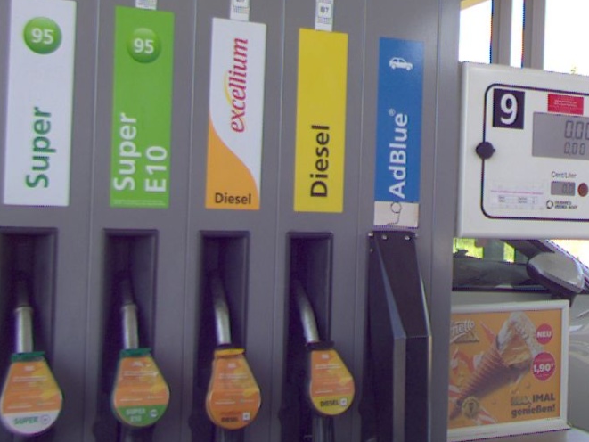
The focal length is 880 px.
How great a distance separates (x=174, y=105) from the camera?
1489 mm

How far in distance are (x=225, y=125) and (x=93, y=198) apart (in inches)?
10.2

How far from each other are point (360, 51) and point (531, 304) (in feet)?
7.54

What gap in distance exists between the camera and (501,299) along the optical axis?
3528 millimetres

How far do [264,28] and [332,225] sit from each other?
40 centimetres

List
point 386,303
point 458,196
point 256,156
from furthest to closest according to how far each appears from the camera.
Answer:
point 386,303 > point 458,196 > point 256,156

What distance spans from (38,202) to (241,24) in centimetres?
51

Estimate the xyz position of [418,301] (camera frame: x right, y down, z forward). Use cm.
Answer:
(48, 30, 338)

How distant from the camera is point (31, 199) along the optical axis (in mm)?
1366

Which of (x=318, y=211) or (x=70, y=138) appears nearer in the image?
(x=70, y=138)

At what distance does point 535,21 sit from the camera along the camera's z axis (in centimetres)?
971

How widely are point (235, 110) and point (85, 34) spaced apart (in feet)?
0.92

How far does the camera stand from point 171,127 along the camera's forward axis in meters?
1.53

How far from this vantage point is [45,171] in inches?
61.1

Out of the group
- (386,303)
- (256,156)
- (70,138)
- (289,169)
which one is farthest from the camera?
(386,303)

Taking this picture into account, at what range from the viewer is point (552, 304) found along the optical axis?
3.63 m

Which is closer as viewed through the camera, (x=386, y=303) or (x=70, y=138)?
(x=70, y=138)

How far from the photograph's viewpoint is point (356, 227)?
1643mm

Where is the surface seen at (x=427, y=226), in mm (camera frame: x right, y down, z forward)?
(248, 10, 1613)

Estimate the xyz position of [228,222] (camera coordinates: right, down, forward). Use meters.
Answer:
(-0.11, 0.00, 1.61)

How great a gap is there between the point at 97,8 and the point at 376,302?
1953mm

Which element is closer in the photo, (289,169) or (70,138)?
(70,138)

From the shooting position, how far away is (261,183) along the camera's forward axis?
4.90ft
